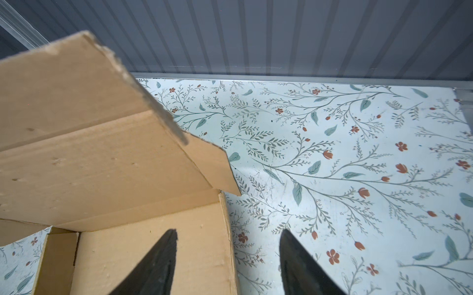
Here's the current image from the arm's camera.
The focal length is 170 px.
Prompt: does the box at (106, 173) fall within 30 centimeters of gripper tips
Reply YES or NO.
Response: YES

